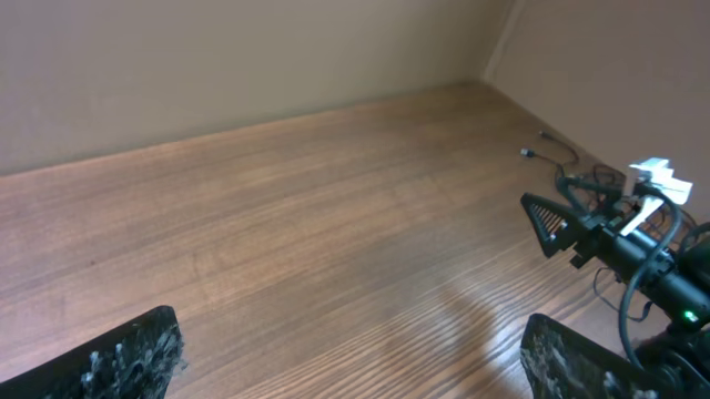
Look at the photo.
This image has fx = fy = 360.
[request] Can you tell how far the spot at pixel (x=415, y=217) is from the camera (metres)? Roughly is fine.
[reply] Looks like 0.67 m.
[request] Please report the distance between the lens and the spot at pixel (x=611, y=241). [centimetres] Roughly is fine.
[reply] That's 39 cm.
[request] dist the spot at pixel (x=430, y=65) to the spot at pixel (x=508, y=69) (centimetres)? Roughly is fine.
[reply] The distance is about 26 cm.
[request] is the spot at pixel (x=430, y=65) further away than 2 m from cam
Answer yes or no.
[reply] no
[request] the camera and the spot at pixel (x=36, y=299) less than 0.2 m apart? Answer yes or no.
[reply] no
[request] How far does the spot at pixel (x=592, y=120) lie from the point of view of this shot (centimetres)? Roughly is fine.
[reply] Roughly 90 cm from the viewpoint.
